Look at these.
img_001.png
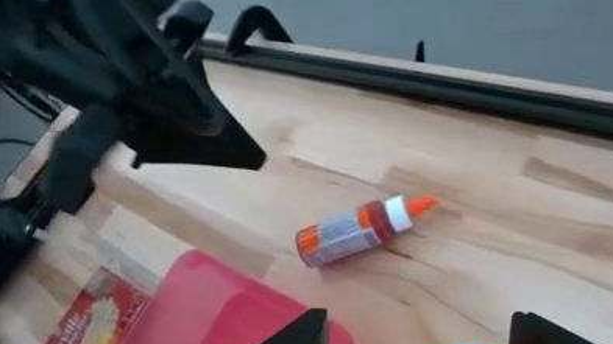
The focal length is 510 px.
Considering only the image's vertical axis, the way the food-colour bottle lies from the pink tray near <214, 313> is up.
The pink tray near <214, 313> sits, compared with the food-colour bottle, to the left in the photo.
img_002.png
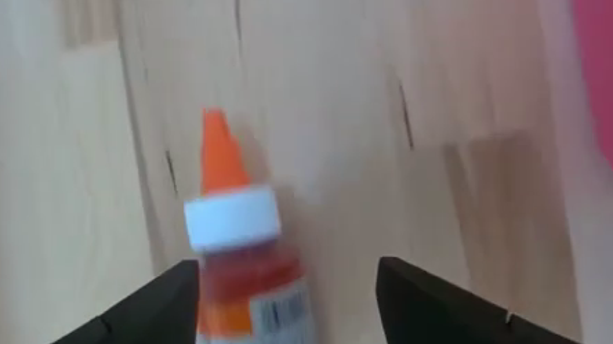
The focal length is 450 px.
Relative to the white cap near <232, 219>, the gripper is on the right.
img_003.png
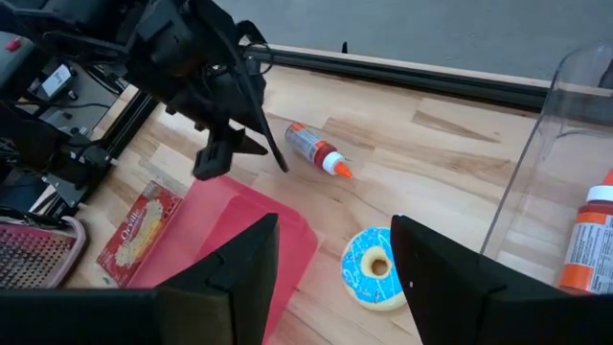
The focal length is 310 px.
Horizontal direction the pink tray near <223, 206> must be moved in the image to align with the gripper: right.
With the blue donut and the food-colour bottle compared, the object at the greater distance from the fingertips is the food-colour bottle.
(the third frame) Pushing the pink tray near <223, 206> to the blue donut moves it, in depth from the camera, closer
